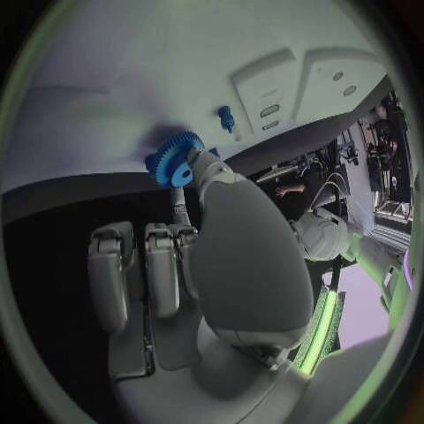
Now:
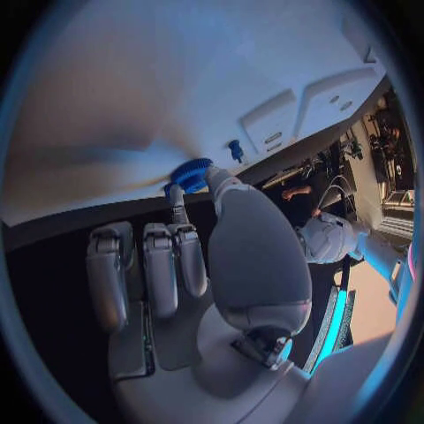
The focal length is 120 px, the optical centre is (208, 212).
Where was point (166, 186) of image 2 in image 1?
[147, 160]
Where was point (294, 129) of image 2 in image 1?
[293, 108]
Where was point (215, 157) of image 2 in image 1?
[202, 128]
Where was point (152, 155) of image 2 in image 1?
[126, 112]
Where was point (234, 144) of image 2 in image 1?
[224, 111]
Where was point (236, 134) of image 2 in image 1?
[226, 98]
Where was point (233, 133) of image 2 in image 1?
[223, 96]
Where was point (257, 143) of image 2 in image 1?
[251, 114]
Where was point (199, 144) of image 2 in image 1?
[181, 104]
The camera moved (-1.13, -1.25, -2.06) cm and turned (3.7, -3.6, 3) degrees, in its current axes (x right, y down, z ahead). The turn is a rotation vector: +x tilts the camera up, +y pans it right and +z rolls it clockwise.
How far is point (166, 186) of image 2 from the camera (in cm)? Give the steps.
In image 1: (147, 160)
Lens distortion: too large to triangulate
Estimated depth ≈ 16.8 cm
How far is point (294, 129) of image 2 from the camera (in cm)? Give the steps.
In image 1: (293, 108)
Lens distortion: too large to triangulate
Estimated depth ≈ 12.3 cm
